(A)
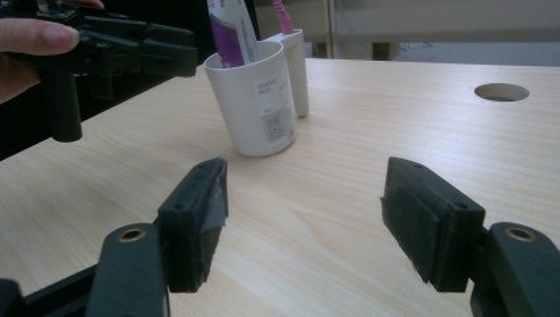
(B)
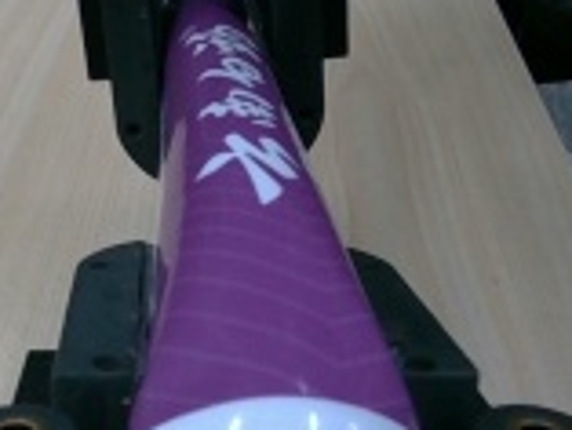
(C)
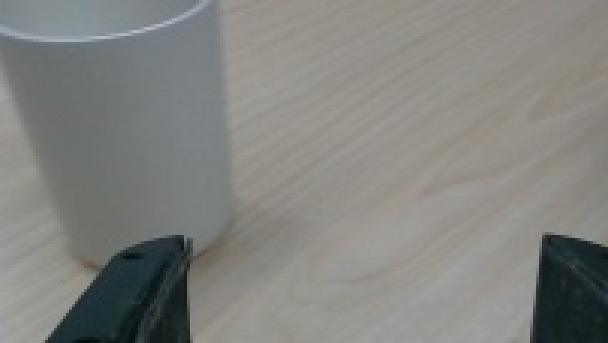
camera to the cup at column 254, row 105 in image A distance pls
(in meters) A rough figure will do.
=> 0.26 m
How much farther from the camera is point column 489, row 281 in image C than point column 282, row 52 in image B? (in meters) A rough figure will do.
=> 0.09 m
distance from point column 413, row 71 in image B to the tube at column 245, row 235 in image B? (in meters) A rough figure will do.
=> 0.24 m
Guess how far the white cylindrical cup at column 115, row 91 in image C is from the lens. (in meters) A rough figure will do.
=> 0.20 m
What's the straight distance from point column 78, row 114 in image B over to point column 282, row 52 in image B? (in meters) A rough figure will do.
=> 0.17 m
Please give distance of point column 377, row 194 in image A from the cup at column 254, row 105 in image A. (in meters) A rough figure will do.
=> 0.13 m
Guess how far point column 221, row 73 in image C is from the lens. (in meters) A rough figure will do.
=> 0.23 m
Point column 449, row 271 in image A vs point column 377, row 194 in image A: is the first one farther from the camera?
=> No
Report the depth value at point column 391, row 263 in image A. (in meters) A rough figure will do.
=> 0.18 m
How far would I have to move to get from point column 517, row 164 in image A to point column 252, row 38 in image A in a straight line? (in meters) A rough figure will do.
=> 0.24 m
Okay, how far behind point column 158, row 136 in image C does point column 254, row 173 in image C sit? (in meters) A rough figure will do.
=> 0.09 m
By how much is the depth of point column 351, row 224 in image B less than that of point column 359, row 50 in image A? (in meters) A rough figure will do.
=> 1.47 m
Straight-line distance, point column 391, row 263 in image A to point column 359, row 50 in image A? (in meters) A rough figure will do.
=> 1.75 m
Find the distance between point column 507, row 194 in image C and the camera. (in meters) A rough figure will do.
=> 0.28 m
